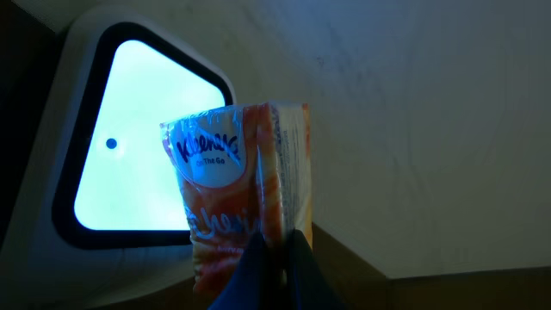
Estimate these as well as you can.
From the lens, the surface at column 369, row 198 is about 370 mm away.
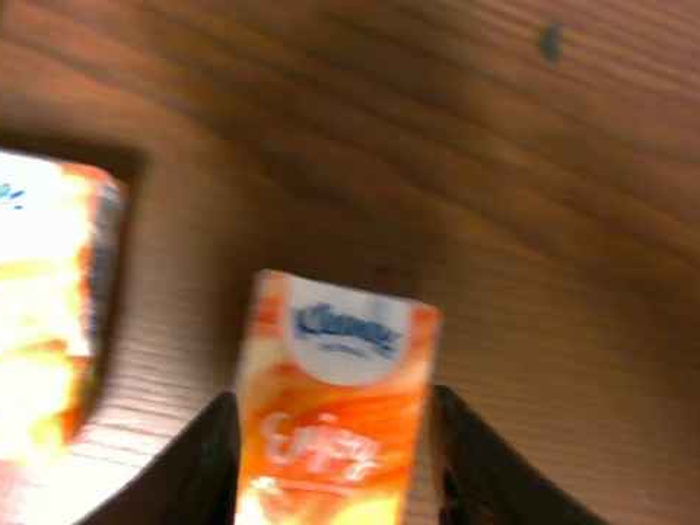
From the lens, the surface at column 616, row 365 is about 176 mm away.
